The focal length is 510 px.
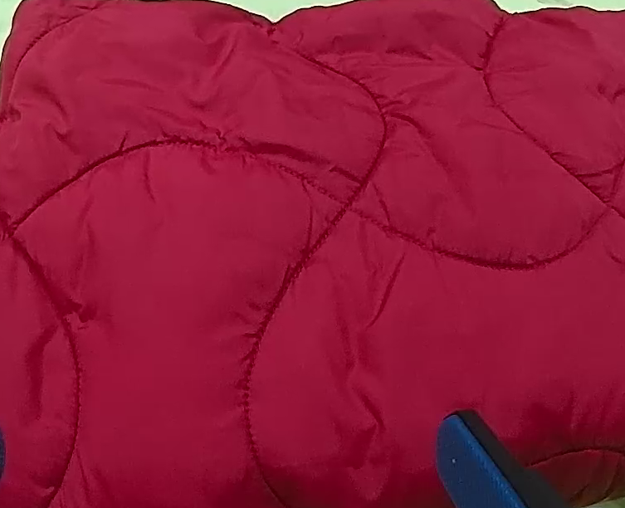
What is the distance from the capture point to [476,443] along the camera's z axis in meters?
0.098

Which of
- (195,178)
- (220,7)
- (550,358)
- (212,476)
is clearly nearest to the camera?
(212,476)

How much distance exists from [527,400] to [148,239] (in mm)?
148

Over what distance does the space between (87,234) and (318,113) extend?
0.113 meters

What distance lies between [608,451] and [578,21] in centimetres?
25.9

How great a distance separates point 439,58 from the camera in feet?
0.867

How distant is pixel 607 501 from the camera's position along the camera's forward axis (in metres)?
0.212

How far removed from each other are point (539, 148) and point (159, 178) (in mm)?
172

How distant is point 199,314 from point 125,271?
0.109ft

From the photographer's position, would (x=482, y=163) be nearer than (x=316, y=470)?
No

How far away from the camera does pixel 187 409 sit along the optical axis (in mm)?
157

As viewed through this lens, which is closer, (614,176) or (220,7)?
(614,176)

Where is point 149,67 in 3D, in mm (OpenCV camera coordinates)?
(-75, -91, 226)

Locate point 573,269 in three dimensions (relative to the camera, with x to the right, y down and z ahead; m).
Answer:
(0.107, 0.005, 0.189)

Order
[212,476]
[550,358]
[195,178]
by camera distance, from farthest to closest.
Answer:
[195,178], [550,358], [212,476]

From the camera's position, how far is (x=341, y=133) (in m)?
0.220

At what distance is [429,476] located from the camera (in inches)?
6.00

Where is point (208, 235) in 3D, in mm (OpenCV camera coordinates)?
(-38, -7, 185)

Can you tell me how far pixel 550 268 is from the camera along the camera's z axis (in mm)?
189

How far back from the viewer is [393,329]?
0.172 meters

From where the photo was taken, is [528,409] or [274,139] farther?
[274,139]

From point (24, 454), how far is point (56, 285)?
0.218 feet

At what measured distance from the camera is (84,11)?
0.800 ft
